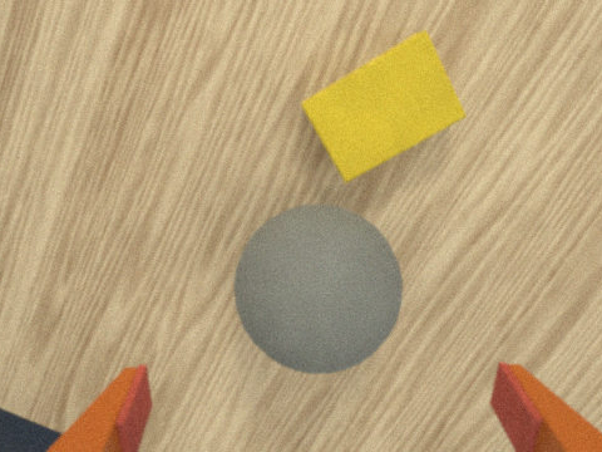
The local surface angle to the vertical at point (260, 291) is 46°.
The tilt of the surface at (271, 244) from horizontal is 63°.
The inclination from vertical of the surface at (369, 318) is 57°.
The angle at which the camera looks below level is 72°.
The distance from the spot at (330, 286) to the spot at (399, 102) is 3 inches.
